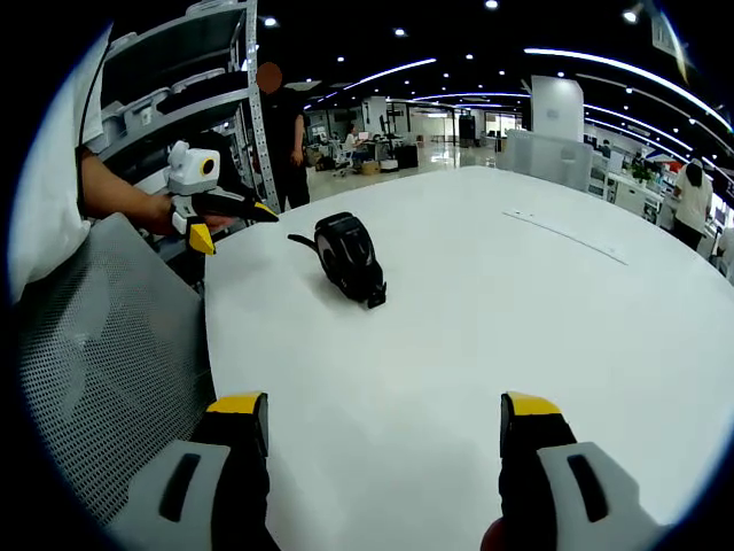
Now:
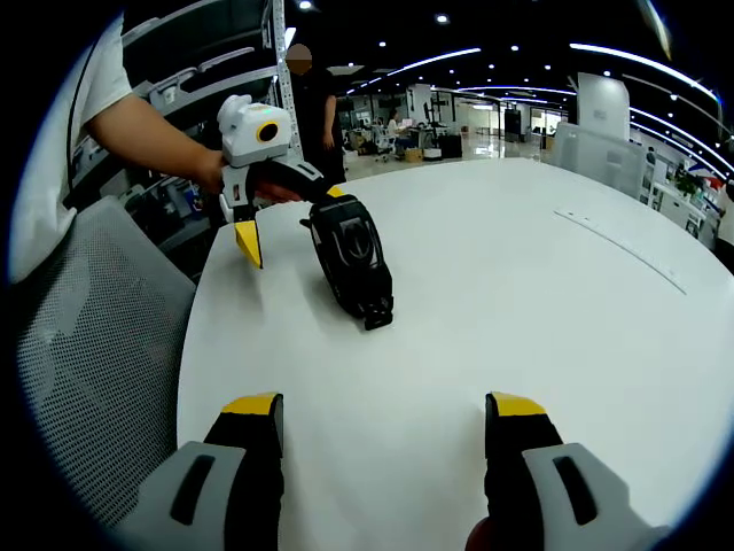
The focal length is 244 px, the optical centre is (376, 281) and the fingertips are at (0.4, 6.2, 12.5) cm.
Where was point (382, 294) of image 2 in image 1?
[376, 282]
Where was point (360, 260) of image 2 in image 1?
[363, 258]
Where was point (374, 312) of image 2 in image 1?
[373, 294]
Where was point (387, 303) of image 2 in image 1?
[381, 287]
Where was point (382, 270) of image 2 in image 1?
[374, 265]
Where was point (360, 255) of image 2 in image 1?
[363, 255]
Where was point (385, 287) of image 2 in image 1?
[378, 277]
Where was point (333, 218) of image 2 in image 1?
[339, 230]
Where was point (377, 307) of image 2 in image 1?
[375, 291]
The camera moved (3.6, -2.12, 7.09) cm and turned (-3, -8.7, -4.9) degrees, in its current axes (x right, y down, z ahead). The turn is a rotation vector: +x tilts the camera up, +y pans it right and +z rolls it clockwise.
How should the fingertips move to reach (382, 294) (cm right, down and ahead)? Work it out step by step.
Match in image 1: (376, 282)
Lens distortion: small
Corrected for the turn = (376, 282) rotated by (3, 8.7, 4.9) degrees = (414, 271)
Disparity in x = 414 - 382 = 32 px
Pixels from centre = 414 - 376 = 38 px
Depth = (focal length * move right - pixels from centre * move ahead) / disparity = (244 * 3.6 - 38 * 7.09) / 32 = (878.4 - 269.42) / 32 = 608.98 / 32 = 19.0 cm
Right of the camera = (x - centre x) * depth / focal length = (382 - 376) * 19.0 / 244 = 0.5 cm
Down from the camera = (y - centre y) * depth / focal length = (294 - 281) * 19.0 / 244 = 1.0 cm
Offset = (right, down, depth) - fingertips = (0.5, 1.0, 19.0) - (0.4, 6.2, 12.5) = (0.1, -5.2, 6.5) cm
Between the fingers? no
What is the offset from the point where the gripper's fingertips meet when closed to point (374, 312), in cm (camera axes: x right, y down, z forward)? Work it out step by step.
Match in image 1: (373, 294)
Lens distortion: small
Corrected for the turn = (373, 294) rotated by (3, 8.7, 4.9) degrees = (410, 283)
Disparity in x = 410 - 374 = 36 px
Pixels from centre = 410 - 376 = 34 px
Depth = (focal length * move right - pixels from centre * move ahead) / disparity = (244 * 3.6 - 34 * 7.09) / 36 = (878.4 - 241.06) / 36 = 637.34 / 36 = 17.7 cm
Right of the camera = (x - centre x) * depth / focal length = (374 - 376) * 17.7 / 244 = -0.1 cm
Down from the camera = (y - centre y) * depth / focal length = (312 - 281) * 17.7 / 244 = 2.2 cm
Offset = (right, down, depth) - fingertips = (-0.1, 2.2, 17.7) - (0.4, 6.2, 12.5) = (-0.5, -4.0, 5.2) cm
Between the fingers? no
